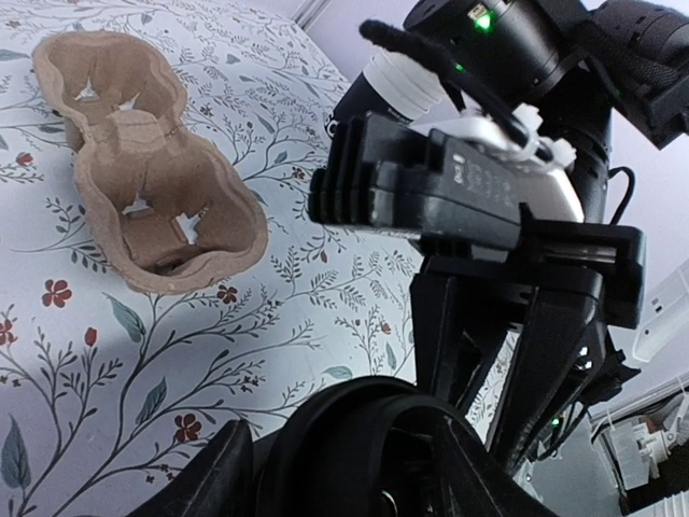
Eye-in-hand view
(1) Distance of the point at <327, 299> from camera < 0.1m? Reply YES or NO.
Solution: NO
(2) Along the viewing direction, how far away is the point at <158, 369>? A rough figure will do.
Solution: 0.17m
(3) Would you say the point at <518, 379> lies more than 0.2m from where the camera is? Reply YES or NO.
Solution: NO
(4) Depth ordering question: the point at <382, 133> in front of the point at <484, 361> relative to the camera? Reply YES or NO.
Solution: YES
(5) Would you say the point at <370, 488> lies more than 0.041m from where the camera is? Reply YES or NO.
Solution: YES
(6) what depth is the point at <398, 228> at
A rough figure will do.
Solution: 0.07m
